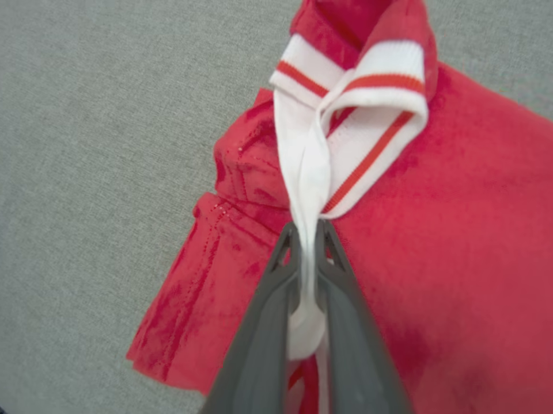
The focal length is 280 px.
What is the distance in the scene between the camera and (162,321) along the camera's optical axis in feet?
0.46

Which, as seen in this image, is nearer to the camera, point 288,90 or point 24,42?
point 288,90

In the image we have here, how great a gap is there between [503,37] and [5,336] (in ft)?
1.19

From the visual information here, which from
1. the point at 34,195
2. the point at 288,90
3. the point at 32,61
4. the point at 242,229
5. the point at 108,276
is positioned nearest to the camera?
the point at 288,90

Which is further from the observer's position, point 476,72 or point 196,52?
point 196,52

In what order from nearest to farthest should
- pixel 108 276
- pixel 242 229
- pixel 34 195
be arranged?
pixel 242 229, pixel 108 276, pixel 34 195

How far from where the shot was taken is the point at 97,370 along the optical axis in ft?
0.54

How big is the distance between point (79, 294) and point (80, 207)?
52 millimetres

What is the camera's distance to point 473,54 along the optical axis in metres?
0.15

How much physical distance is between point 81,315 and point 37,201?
8.2 centimetres

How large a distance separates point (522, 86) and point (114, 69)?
0.25m

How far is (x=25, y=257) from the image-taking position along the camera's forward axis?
188 millimetres

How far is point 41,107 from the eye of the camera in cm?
20.7

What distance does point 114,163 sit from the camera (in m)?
0.18

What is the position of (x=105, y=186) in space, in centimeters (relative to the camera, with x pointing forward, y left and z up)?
(18.0, 10.4, 1.3)

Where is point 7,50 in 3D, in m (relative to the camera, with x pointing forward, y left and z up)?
(0.232, 0.219, 0.128)

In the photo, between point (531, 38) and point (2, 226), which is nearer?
point (531, 38)

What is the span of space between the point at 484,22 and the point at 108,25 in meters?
0.26

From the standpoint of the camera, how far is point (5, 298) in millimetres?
190

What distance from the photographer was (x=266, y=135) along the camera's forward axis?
0.389ft

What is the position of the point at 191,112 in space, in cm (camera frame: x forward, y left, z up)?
(17.7, 5.2, 5.8)

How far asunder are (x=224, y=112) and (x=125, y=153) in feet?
0.22

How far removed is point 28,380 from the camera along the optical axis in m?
0.18
